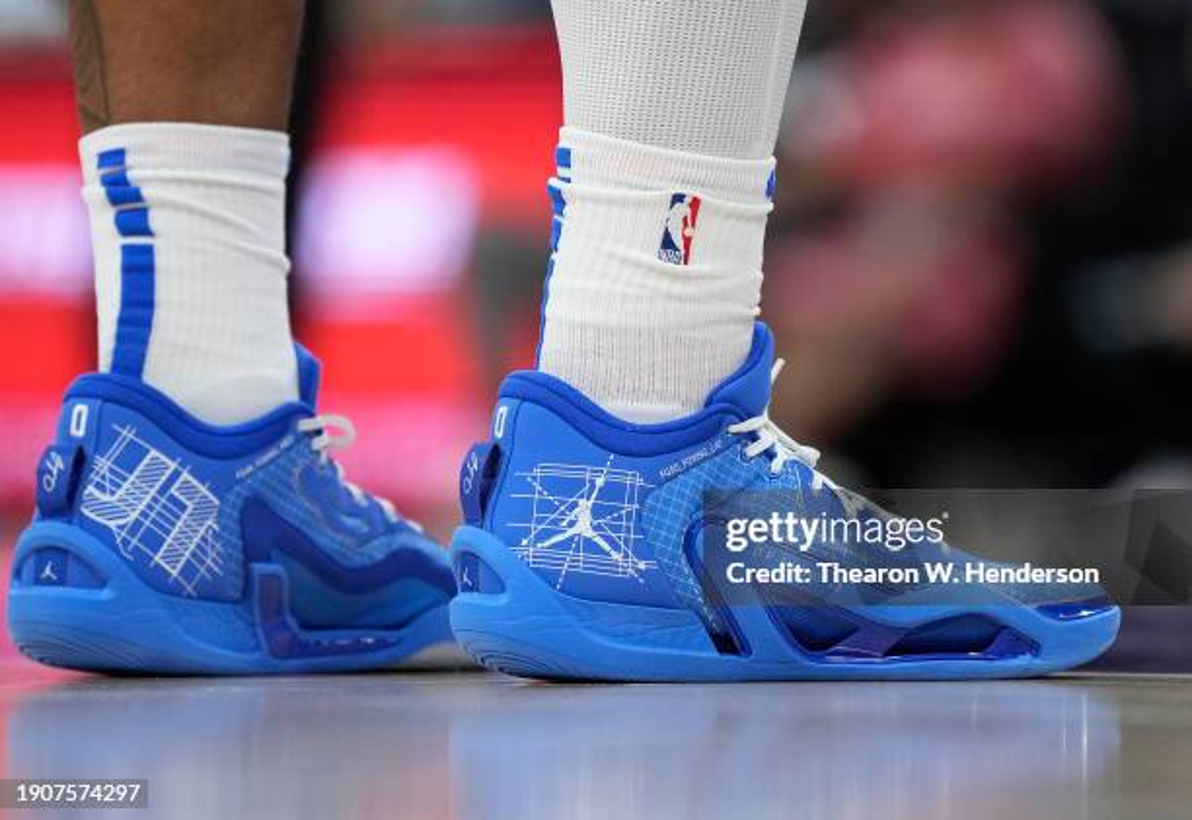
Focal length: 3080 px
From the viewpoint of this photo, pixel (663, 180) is 1.44 metres away.
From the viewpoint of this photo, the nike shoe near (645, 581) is 1.43 metres away.
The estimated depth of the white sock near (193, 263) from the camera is 1.59 metres.
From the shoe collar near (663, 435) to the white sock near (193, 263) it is 0.30 metres.
